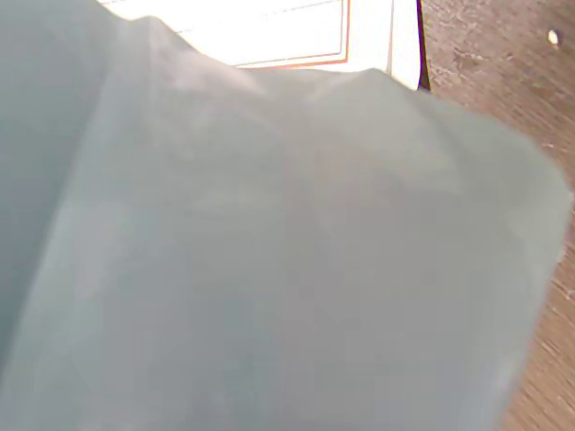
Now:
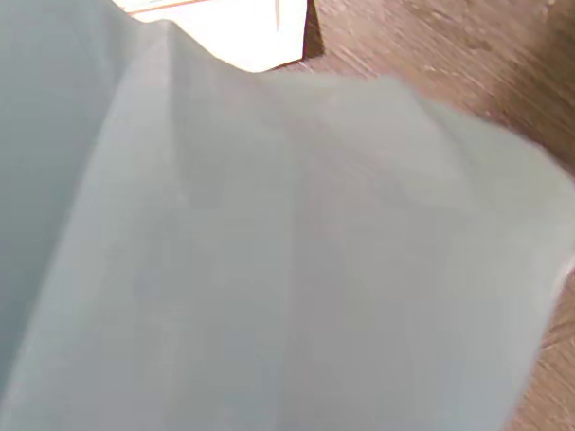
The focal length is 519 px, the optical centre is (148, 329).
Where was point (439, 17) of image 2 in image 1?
[561, 97]
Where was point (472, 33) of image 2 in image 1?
out of view
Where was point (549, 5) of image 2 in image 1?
out of view
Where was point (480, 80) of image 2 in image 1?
out of view
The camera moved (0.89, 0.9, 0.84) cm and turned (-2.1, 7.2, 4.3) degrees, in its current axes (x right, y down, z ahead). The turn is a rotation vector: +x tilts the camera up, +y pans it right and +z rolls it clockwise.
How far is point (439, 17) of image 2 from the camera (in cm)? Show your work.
In image 1: (561, 97)
Lens distortion: small
Without the rotation = (561, 97) rotated by (2.1, -7.2, -4.3) degrees = (452, 68)
Shift in y = 68 − 17 = 51 px
Pixels from centre = 68 − 329 = -261 px
Depth = (focal length × move down − pixels from centre × move ahead) / shift = (519 × 0.9 − (-261) × 0.84) / 51 = (467.1 − (-219.24)) / 51 = 686.34 / 51 = 13.5 cm
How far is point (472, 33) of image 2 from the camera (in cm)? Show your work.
In image 1: out of view, so can't triangulate
Depth ≈ 13.1 cm
